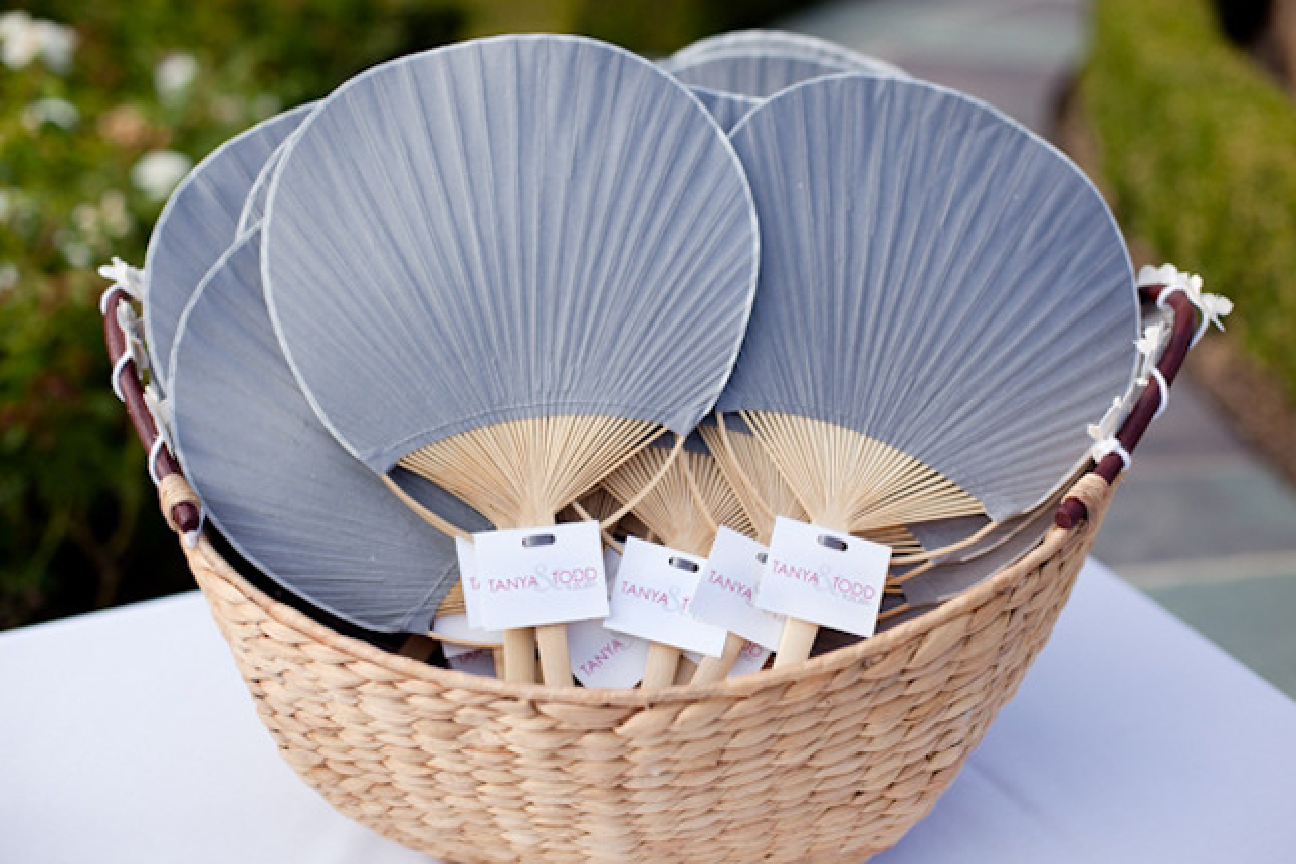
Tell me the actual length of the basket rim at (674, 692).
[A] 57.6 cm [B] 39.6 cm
[B]

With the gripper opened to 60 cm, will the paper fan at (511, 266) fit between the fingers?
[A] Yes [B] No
[A]

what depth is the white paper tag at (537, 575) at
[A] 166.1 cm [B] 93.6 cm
[B]

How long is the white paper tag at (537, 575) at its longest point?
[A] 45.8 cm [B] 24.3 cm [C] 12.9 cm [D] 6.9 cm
[D]

